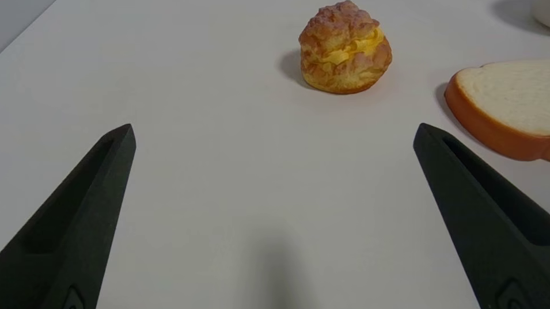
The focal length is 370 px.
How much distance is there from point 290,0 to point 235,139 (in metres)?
0.287

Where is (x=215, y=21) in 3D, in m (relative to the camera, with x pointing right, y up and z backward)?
(-0.072, 0.159, -0.434)

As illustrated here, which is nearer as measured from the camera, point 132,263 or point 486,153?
point 132,263

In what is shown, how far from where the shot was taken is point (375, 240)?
8.41 inches

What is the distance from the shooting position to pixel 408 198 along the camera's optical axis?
235 mm

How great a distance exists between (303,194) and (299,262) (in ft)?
0.155

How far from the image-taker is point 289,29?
0.412m

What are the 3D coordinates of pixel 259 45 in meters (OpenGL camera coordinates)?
(-0.017, 0.115, -0.386)

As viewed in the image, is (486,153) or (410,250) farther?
(486,153)

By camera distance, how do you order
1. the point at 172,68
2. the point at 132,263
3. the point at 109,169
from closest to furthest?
the point at 109,169 → the point at 132,263 → the point at 172,68

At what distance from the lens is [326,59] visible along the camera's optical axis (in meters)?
0.300

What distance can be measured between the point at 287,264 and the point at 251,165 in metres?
0.077

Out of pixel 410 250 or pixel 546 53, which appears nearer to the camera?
pixel 410 250

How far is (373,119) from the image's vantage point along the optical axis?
0.956ft

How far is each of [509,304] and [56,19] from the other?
0.528 metres

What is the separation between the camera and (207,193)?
9.27 inches

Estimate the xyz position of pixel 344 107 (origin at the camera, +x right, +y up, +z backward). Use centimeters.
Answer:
(5.5, 3.8, -30.3)

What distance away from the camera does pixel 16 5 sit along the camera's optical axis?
40.8 centimetres

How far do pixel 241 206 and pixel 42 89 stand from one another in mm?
237

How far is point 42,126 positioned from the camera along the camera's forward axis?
0.284 meters

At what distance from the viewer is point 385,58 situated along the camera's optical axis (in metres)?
0.304

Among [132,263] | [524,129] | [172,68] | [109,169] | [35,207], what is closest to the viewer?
[109,169]

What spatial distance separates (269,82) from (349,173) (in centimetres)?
12.4
